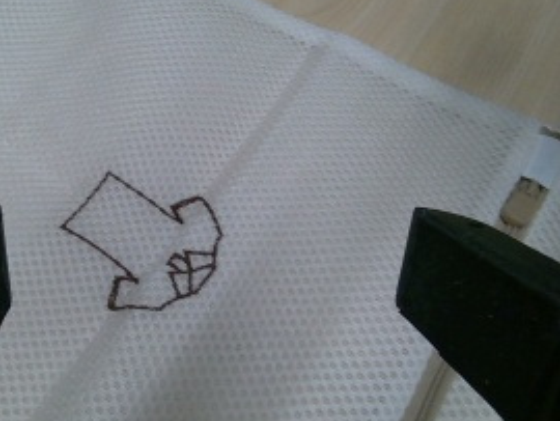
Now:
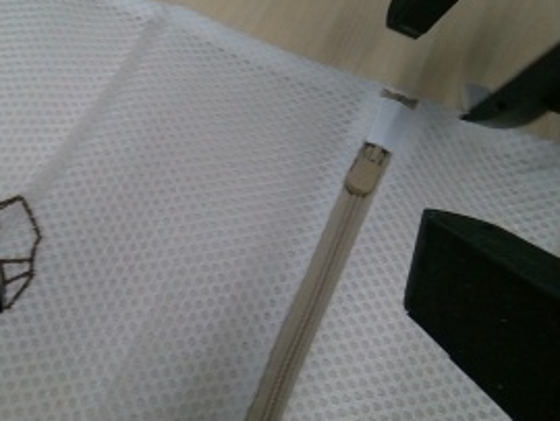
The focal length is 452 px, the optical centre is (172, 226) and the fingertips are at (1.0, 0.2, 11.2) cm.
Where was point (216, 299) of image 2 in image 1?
[378, 307]
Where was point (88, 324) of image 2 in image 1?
[265, 315]
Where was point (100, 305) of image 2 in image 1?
[275, 300]
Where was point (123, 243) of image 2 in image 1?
[294, 247]
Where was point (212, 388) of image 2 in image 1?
[368, 397]
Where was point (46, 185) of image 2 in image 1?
[225, 189]
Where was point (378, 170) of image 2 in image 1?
[534, 204]
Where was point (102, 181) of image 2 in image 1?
[274, 190]
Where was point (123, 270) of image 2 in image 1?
[294, 271]
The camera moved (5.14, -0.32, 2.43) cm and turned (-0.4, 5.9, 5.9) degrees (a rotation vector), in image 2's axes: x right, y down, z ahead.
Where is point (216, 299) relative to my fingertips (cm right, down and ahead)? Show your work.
Match in image 1: (378, 307)
Lens distortion: small
With the camera's turn undone = (378, 307) rotated by (0.4, -5.9, -5.9) degrees = (331, 282)
Disparity in x = 331 − 216 = 115 px
Pixels from centre = 331 − 172 = 159 px
Depth = (focal length × move right − pixels from centre × move ahead) / disparity = (452 × 5.14 − 159 × 2.43) / 115 = (2323.28 − 386.37) / 115 = 1936.91 / 115 = 16.8 cm
Right of the camera = (x − centre x) × depth / focal length = (216 − 172) × 16.8 / 452 = 1.6 cm
Down from the camera = (y − centre y) × depth / focal length = (299 − 226) × 16.8 / 452 = 2.7 cm
Offset = (right, down, depth) − fingertips = (1.6, 2.7, 16.8) − (1.0, 0.2, 11.2) = (0.6, 2.5, 5.6) cm
Would the fingertips close on that exact spot? no
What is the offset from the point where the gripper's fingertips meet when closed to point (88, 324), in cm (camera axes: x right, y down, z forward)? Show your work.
Match in image 1: (265, 315)
Lens distortion: small
With the camera's turn undone = (265, 315) rotated by (0.4, -5.9, -5.9) degrees = (226, 303)
Disparity in x = 226 − 88 = 138 px
Pixels from centre = 226 − 172 = 54 px
Depth = (focal length × move right − pixels from centre × move ahead) / disparity = (452 × 5.14 − 54 × 2.43) / 138 = (2323.28 − 131.22) / 138 = 2192.06 / 138 = 15.9 cm
Right of the camera = (x − centre x) × depth / focal length = (88 − 172) × 15.9 / 452 = -3.0 cm
Down from the camera = (y − centre y) × depth / focal length = (324 − 226) × 15.9 / 452 = 3.4 cm
Offset = (right, down, depth) − fingertips = (-3.0, 3.4, 15.9) − (1.0, 0.2, 11.2) = (-4.0, 3.2, 4.7) cm
Would the fingertips close on that exact spot? no
